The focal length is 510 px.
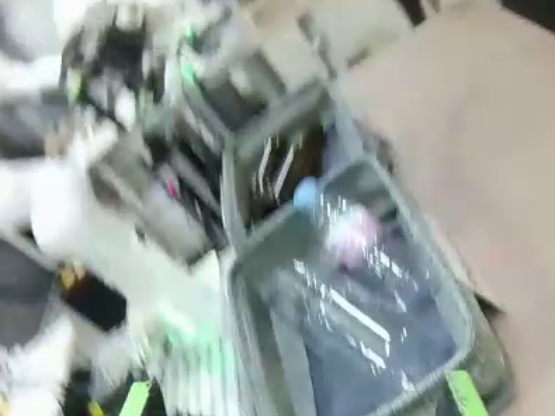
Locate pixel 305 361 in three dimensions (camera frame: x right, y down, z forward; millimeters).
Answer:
(31, 168, 538)

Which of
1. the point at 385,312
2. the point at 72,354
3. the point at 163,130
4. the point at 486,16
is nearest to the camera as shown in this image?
the point at 385,312

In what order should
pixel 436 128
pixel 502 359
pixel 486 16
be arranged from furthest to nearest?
pixel 486 16, pixel 436 128, pixel 502 359

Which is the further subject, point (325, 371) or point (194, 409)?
point (194, 409)

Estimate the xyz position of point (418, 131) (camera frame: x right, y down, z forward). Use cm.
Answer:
(20.1, -11.2, 71.0)

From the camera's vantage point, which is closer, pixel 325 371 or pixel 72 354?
pixel 325 371

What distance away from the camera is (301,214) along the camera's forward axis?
0.570 m

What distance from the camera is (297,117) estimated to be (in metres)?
0.837

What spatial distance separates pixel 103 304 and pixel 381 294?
1.811 meters

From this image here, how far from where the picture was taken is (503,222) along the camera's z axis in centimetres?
50.5

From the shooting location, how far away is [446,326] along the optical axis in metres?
0.453

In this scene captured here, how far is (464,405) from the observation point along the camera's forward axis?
0.110 meters

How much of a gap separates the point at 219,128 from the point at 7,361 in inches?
57.24

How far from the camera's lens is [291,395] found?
515 millimetres

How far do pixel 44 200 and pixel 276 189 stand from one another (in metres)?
0.374

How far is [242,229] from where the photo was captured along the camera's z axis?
72.0 cm

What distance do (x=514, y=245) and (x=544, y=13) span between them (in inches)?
25.62

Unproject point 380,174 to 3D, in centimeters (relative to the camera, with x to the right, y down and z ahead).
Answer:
(10.3, -3.4, 50.8)

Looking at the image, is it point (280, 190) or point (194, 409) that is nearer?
point (280, 190)

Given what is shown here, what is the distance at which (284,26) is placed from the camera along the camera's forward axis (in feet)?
6.636

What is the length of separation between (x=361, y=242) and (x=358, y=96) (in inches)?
18.40

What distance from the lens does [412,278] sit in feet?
1.567

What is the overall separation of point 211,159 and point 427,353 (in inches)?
80.36
